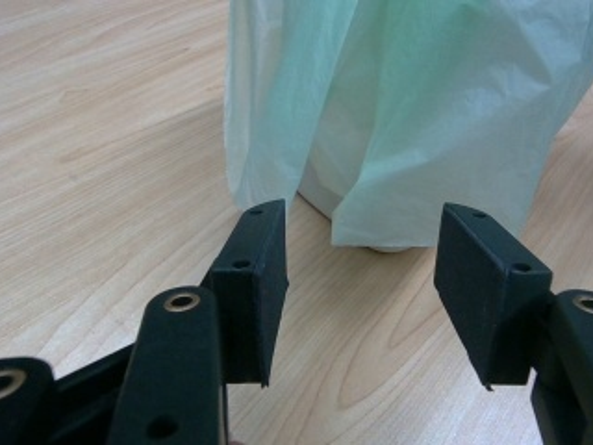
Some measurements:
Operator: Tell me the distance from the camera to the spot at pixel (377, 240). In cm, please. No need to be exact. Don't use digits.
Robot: Eighteen centimetres
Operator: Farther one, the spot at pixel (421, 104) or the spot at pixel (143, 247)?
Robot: The spot at pixel (143, 247)
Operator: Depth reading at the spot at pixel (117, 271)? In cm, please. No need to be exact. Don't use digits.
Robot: Twenty-two centimetres
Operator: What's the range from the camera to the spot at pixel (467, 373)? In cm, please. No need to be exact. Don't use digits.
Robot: Nineteen centimetres
